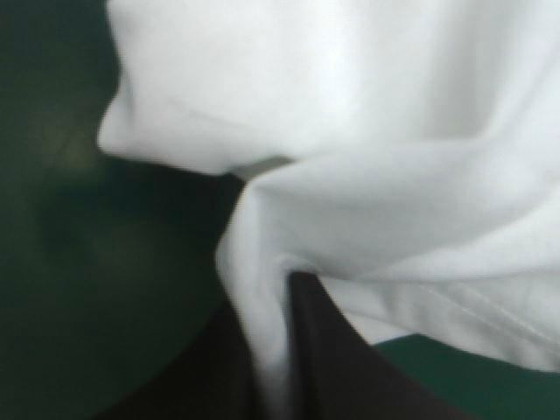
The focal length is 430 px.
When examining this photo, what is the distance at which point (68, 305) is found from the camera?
0.117m

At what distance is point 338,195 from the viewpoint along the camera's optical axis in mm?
107

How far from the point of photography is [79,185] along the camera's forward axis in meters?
0.106

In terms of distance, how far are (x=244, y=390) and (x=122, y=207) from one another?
60mm

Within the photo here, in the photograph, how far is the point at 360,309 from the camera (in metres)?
0.125

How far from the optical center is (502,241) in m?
0.117

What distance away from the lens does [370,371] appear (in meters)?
0.072

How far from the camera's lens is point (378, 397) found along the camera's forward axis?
6.4cm

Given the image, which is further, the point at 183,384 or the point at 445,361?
the point at 445,361

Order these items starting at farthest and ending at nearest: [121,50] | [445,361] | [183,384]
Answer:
[445,361], [121,50], [183,384]

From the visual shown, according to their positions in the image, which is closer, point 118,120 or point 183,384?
point 183,384

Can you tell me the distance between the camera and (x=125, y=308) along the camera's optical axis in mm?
118

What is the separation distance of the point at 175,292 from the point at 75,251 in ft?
0.091

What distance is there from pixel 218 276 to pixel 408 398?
2.58 inches

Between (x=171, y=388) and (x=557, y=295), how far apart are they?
4.56 inches

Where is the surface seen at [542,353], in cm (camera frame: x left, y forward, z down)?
(-8.1, 13.3, 5.0)

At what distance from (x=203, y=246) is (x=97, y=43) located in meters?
0.054

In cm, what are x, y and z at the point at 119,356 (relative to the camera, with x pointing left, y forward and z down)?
(4.5, 12.4, 4.8)

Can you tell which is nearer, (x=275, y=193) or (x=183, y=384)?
(x=183, y=384)

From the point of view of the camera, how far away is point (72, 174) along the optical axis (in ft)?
0.344

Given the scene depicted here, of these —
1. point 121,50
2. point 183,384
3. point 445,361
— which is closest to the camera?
point 183,384

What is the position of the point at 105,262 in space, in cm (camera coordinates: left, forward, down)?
(4.4, 11.3, 1.9)

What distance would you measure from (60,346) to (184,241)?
0.047 metres
